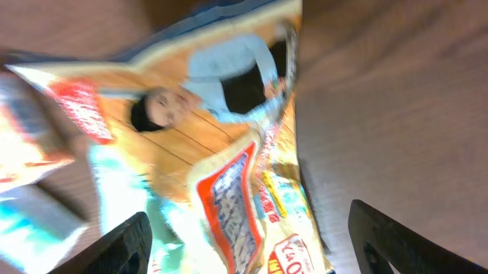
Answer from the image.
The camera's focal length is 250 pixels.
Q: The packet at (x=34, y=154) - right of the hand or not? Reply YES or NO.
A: NO
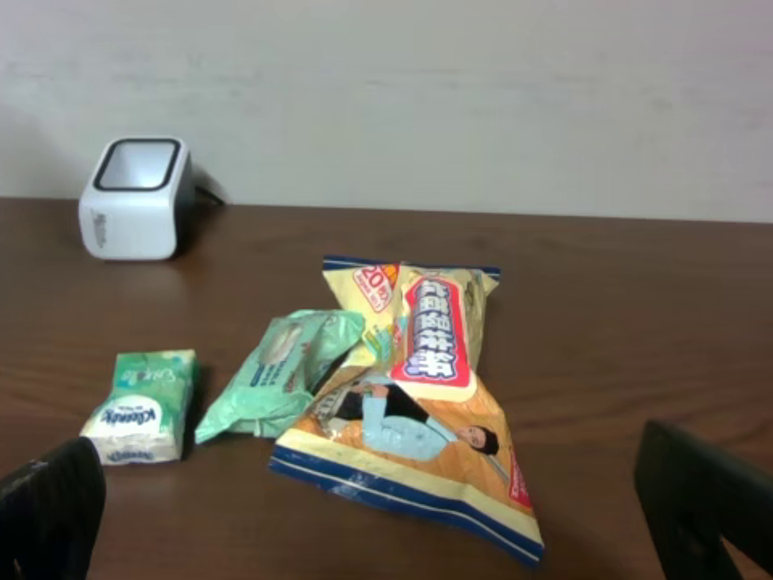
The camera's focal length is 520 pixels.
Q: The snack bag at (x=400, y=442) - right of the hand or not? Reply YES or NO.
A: YES
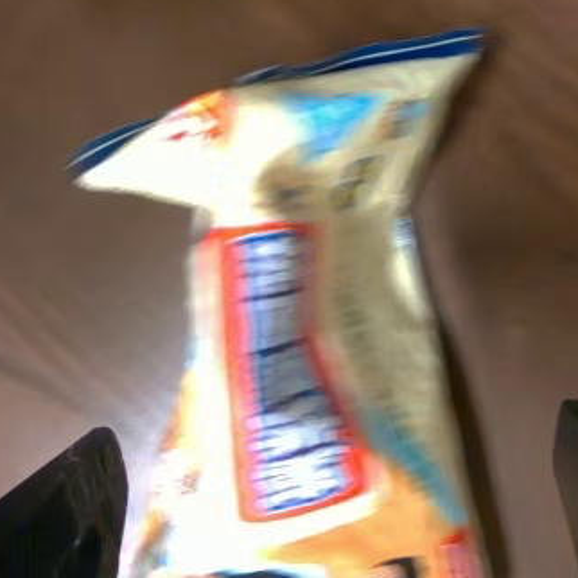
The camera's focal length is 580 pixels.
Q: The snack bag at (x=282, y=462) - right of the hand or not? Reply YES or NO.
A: NO
